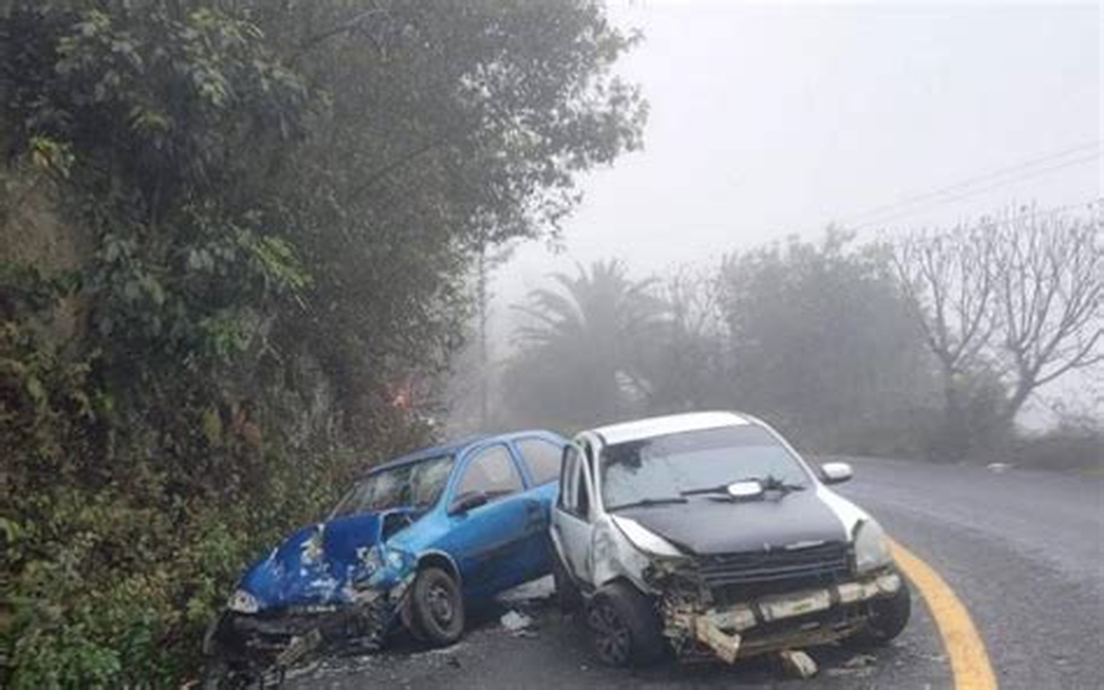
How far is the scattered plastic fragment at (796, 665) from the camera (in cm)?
646.9
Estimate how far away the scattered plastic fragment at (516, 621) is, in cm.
887.5
